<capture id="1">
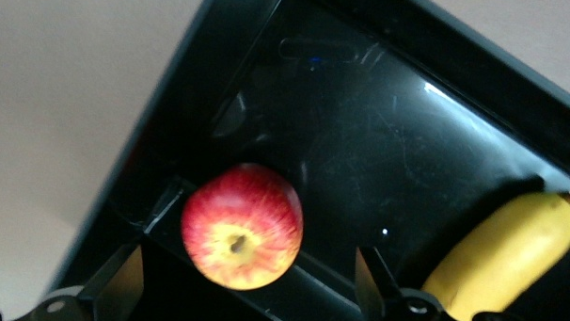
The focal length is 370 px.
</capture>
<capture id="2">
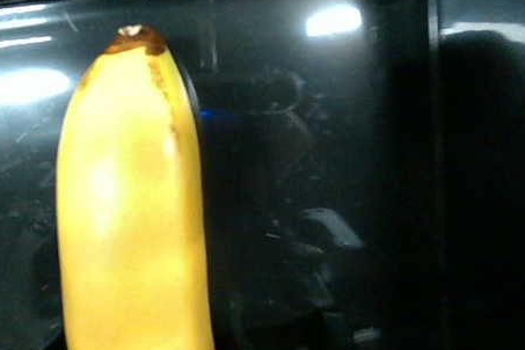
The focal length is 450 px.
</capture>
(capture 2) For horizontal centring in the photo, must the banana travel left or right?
Right

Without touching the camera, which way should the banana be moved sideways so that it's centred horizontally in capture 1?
Left

